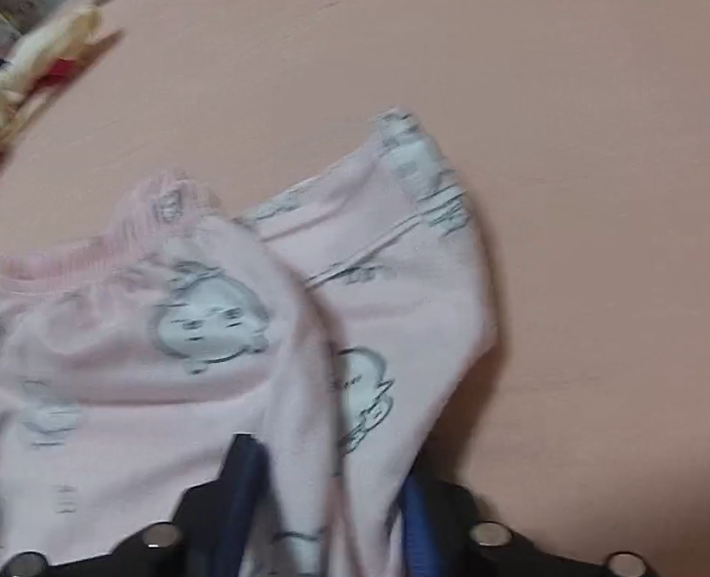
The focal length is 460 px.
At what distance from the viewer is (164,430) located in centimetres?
12.7

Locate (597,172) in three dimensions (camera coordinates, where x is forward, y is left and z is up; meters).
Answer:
(0.142, -0.082, 0.040)

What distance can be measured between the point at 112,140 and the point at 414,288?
0.923 ft

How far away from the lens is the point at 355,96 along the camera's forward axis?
0.682 ft

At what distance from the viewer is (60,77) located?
0.437m

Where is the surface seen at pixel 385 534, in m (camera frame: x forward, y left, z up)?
(0.096, -0.007, -0.055)

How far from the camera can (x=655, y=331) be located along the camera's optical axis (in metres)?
0.110

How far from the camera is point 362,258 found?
124 millimetres

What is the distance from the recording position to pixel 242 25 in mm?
312

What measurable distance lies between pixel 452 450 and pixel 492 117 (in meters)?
0.125

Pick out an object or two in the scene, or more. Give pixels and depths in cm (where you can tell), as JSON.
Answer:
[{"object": "pink bed sheet", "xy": [667, 178], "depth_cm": 13.1}, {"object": "pink elastic waistband", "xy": [101, 256]}]

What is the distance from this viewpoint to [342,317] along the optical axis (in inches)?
4.72

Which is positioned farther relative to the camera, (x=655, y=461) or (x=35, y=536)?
(x=35, y=536)

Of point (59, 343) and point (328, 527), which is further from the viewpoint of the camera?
point (59, 343)

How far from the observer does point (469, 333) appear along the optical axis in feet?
0.343

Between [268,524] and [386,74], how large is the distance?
0.643 ft

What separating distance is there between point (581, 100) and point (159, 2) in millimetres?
531

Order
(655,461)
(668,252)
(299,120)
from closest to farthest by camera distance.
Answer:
(655,461), (668,252), (299,120)
